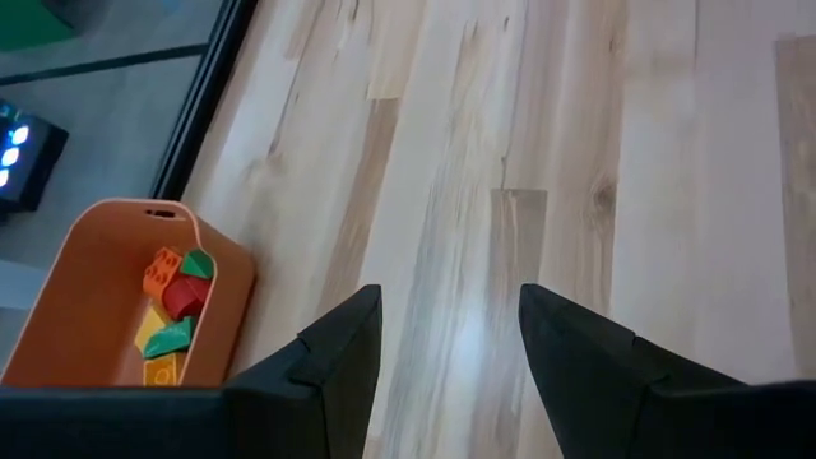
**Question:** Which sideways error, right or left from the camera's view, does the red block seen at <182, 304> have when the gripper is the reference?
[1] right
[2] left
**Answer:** 2

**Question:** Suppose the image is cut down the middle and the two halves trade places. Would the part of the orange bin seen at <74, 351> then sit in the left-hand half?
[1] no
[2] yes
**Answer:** 1

